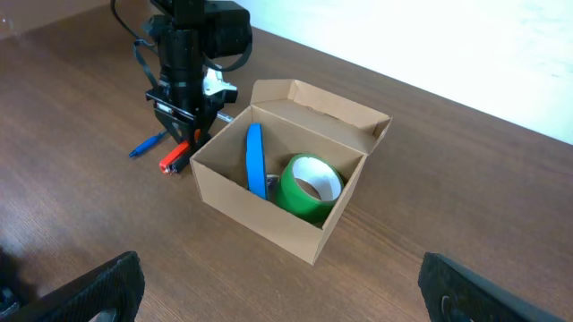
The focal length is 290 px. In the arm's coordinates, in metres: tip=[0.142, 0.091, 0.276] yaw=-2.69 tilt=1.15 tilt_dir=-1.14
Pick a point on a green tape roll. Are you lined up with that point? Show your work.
Green tape roll: at (307, 169)
Going straight down, the gripper lands: below the image
Error right in the image ≈ 0.045 m
Error up in the image ≈ 0.246 m
Image right, in the arm's axes = (cos(yaw), sin(yaw)) = (cos(-2.69), sin(-2.69)) = (-0.900, -0.436)
Image up, in the arm's axes = (-sin(yaw), cos(yaw)) = (0.436, -0.900)
Move = error right × image right + error up × image up = 0.045 × (-0.900, -0.436) + 0.246 × (0.436, -0.900) = (0.067, -0.241) m
New position = tip + move = (0.142, 0.091) + (0.067, -0.241) = (0.209, -0.150) m
Distance to move = √(0.067² + (-0.241)²) = 0.250 m
Lined up (within 0.02 m)? 0.250 ≥ 0.02, so no
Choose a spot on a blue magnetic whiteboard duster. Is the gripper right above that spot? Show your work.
Blue magnetic whiteboard duster: at (255, 152)
Going straight down, the gripper lands: below the image
Error right in the image ≈ -0.033 m
Error up in the image ≈ 0.239 m
Image right, in the arm's axes = (cos(yaw), sin(yaw)) = (cos(-2.69), sin(-2.69)) = (-0.900, -0.436)
Image up, in the arm's axes = (-sin(yaw), cos(yaw)) = (0.436, -0.900)
Move = error right × image right + error up × image up = -0.033 × (-0.900, -0.436) + 0.239 × (0.436, -0.900) = (0.134, -0.201) m
New position = tip + move = (0.142, 0.091) + (0.134, -0.201) = (0.276, -0.110) m
Distance to move = √(0.134² + (-0.201)²) = 0.242 m
Lined up (within 0.02 m)? 0.242 ≥ 0.02, so no
